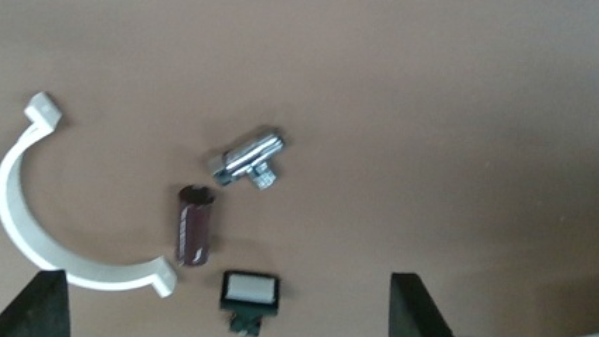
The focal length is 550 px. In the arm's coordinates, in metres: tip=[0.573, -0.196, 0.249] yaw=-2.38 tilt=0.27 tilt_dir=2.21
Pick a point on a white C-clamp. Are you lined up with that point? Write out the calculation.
White C-clamp: pixel (16, 212)
Where the gripper would land: (259, 61)
Offset right in the image ≈ -0.204 m
Offset up in the image ≈ -0.127 m
Image right, in the arm's axes = (cos(yaw), sin(yaw)) = (cos(-2.38), sin(-2.38)) = (-0.724, -0.690)
Image up, in the arm's axes = (-sin(yaw), cos(yaw)) = (0.690, -0.724)
Move = offset right × image right + offset up × image up = -0.204 × (-0.724, -0.690) + (-0.127) × (0.690, -0.724) = (0.060, 0.233) m
New position = tip + move = (0.573, -0.196) + (0.060, 0.233) = (0.633, 0.037) m
Distance to move = √(0.060² + 0.233²) = 0.241 m
Lined up (within 0.02 m)? 0.241 ≥ 0.02, so no
